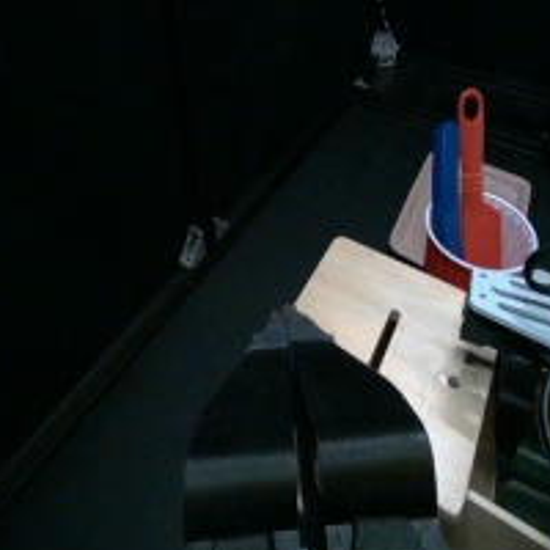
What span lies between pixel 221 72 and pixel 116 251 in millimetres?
191

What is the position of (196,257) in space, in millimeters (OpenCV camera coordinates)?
(-90, -16, 498)

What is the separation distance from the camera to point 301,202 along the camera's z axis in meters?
0.58

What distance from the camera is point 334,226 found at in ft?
1.82

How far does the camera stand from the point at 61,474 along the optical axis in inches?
14.72

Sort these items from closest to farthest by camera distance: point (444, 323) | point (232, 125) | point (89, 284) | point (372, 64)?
point (444, 323), point (89, 284), point (232, 125), point (372, 64)

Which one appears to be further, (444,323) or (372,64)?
(372,64)

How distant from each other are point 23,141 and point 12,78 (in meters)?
0.03

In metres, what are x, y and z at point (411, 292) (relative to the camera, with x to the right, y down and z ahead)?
(0.107, 0.010, 0.339)

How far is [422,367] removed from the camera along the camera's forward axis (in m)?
0.30

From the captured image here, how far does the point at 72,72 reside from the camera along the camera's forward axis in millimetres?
335

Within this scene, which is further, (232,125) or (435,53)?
(435,53)

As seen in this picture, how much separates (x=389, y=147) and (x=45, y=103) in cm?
49.0

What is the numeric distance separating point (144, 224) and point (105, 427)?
5.98 inches

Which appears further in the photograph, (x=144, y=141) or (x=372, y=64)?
(x=372, y=64)

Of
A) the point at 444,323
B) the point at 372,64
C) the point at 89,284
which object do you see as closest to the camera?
the point at 444,323

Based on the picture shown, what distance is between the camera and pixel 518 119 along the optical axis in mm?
693

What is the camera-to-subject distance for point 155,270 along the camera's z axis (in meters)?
0.47

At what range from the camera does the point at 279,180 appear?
60.5 centimetres

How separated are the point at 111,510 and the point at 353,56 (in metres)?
0.66

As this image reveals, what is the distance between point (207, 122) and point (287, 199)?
0.15 meters

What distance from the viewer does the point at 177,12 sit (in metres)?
0.39

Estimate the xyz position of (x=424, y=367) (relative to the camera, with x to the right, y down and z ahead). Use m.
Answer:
(0.104, 0.048, 0.299)
